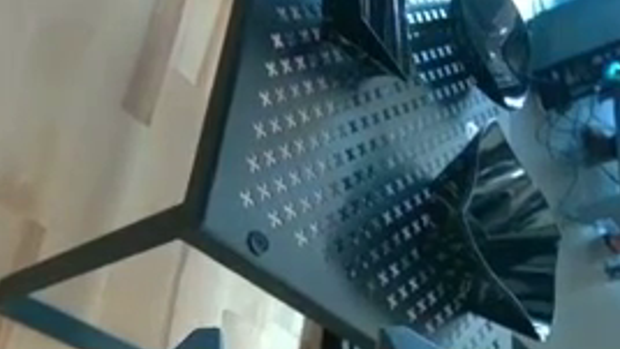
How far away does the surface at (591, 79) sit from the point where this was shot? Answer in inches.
138.5 in.

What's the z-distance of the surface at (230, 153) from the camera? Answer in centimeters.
28.1 cm.

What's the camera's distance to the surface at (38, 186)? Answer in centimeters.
38.7 cm.

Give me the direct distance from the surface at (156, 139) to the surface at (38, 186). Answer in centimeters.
9.5 cm.

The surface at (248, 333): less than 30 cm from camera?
No.

